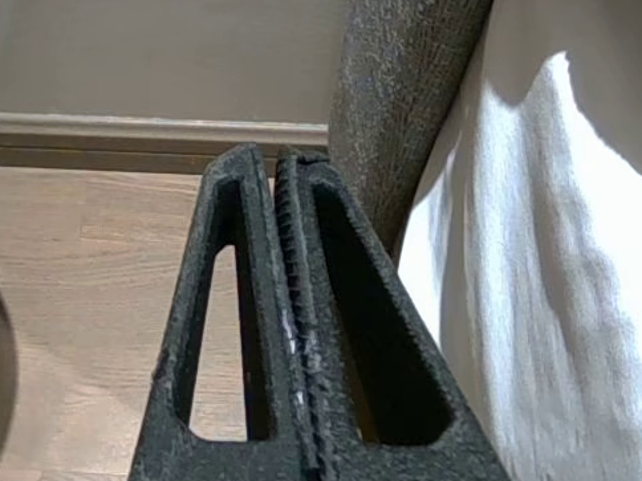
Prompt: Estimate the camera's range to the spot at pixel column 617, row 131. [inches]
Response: 15.1 inches

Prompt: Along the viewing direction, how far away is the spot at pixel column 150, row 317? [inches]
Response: 43.7 inches

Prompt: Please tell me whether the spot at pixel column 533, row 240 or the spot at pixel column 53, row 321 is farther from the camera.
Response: the spot at pixel column 53, row 321

